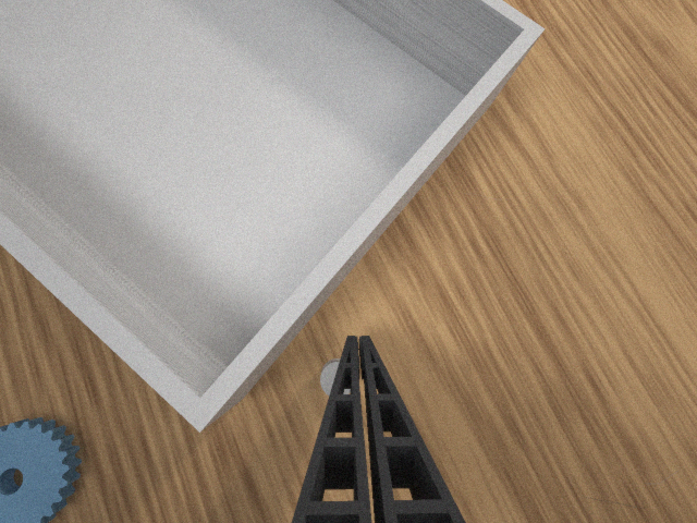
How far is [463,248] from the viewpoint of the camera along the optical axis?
18.9cm

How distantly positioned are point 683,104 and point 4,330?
453 mm

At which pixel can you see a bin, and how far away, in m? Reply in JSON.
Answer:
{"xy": [227, 161], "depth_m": 0.188}

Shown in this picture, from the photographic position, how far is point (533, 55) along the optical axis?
22.5 cm

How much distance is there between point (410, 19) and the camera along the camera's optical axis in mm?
194

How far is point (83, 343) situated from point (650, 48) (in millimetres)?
427

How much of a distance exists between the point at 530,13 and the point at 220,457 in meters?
0.359

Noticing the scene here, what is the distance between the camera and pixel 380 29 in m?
0.214

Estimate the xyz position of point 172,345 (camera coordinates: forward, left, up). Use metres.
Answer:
(0.132, 0.075, -0.036)

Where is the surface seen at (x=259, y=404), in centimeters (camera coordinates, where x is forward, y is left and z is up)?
(16.2, 4.7, -7.5)

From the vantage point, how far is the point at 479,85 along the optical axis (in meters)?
0.148

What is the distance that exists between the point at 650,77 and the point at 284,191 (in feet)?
0.917

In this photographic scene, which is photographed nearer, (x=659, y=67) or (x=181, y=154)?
(x=181, y=154)

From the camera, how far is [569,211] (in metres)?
0.199

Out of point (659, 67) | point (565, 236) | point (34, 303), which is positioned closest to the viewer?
point (34, 303)

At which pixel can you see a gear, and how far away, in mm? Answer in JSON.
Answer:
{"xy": [38, 469], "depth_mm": 143}

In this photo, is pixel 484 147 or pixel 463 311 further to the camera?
pixel 484 147

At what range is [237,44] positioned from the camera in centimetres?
20.8

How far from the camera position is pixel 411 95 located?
0.680 feet
